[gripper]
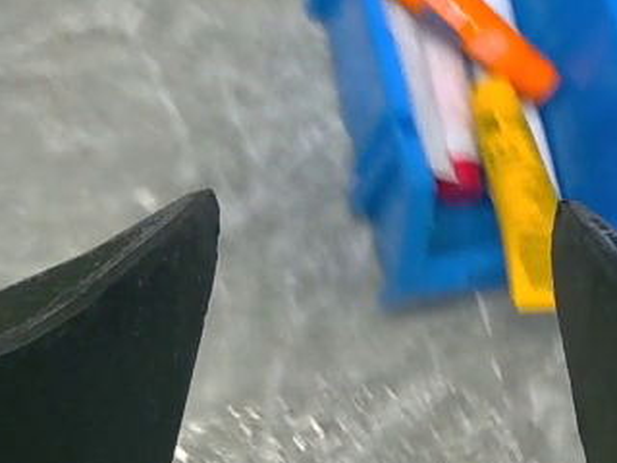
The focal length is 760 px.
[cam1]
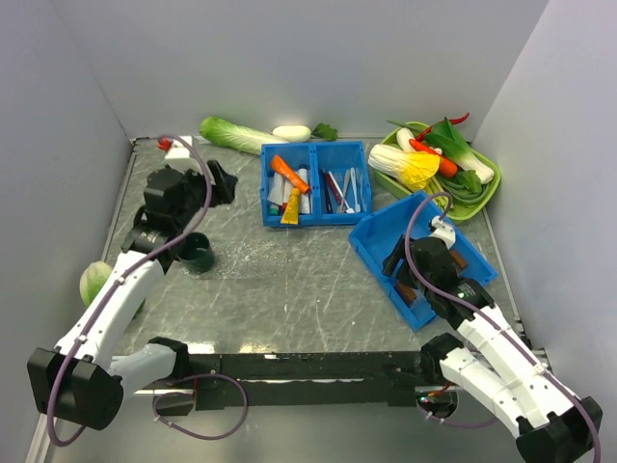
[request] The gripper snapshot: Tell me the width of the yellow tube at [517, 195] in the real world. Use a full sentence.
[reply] Edge to edge, the yellow tube at [517, 195] spans 4 cm.
